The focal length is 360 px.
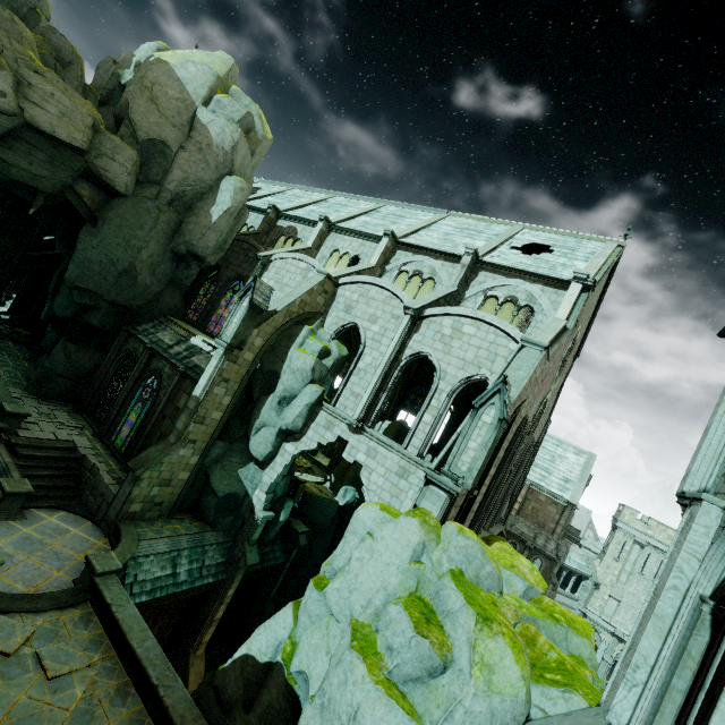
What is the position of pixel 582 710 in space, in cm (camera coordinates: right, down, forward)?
(418, 660, 687)

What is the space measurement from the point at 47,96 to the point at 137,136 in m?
4.20

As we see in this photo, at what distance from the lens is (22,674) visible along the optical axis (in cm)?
950

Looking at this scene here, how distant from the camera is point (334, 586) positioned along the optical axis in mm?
10359

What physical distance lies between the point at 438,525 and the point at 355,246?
2033 centimetres

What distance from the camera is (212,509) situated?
18.7 meters

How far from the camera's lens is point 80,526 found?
15.5m

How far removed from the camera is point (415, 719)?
720 centimetres

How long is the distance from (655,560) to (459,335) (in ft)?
117

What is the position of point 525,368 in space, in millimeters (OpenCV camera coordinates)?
(5984, 229, 13344)

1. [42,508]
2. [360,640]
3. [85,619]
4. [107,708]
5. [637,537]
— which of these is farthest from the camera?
[637,537]

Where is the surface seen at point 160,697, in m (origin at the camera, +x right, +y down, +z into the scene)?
(-5.57, 9.21, 9.98)

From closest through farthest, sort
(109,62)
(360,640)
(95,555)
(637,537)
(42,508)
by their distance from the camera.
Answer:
1. (360,640)
2. (95,555)
3. (42,508)
4. (109,62)
5. (637,537)

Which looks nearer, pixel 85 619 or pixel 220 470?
pixel 85 619

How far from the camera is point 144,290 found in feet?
71.7

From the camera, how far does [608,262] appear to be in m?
20.7

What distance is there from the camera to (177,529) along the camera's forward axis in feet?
57.1

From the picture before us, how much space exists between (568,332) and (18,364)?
33536 millimetres

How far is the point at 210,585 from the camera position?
17688mm

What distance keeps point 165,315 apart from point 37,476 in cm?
1096

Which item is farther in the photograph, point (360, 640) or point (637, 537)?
point (637, 537)

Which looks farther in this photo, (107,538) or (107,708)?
(107,538)

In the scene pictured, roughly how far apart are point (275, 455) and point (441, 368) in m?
9.83
